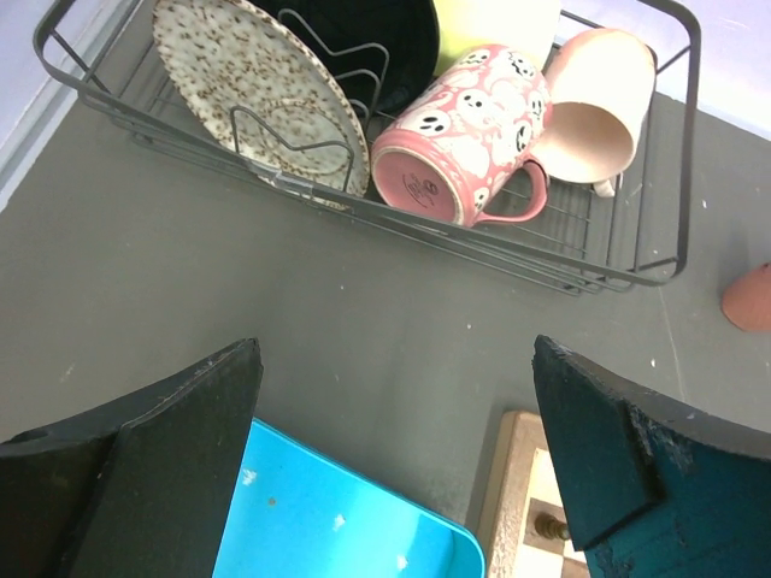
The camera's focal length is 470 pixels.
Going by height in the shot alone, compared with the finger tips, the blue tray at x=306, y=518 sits lower.
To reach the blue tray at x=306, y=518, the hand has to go left.
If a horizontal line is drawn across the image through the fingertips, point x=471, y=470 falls below it.
